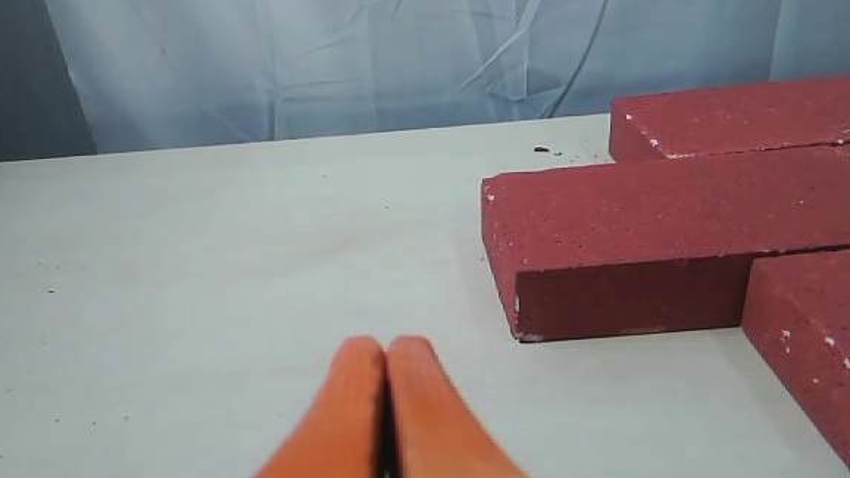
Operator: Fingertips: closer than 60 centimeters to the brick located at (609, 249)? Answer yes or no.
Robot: Yes.
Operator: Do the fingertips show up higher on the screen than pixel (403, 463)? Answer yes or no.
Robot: Yes.
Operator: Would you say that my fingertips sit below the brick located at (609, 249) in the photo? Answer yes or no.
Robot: Yes.
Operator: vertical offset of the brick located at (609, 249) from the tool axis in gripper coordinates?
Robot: 9.5 centimeters down.
